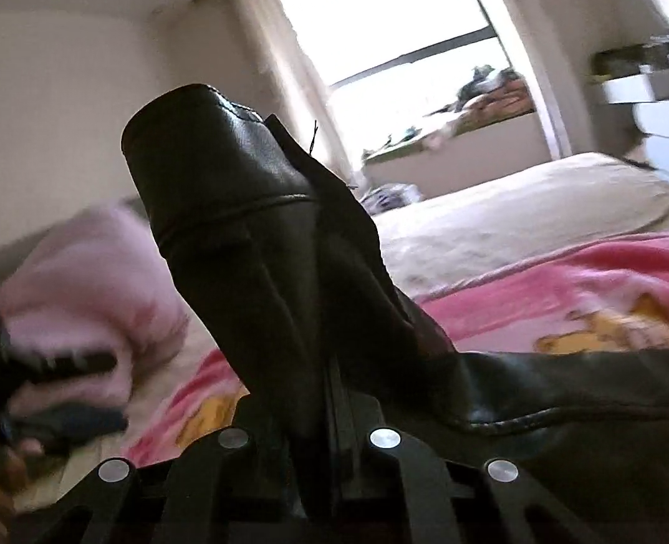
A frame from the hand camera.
closer one? the jacket @ (589, 388) / the spot at (571, 140)
(Use 'can't see it' if it's out of view.)
=> The jacket @ (589, 388)
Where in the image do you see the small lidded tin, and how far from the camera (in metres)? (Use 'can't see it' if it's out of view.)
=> can't see it
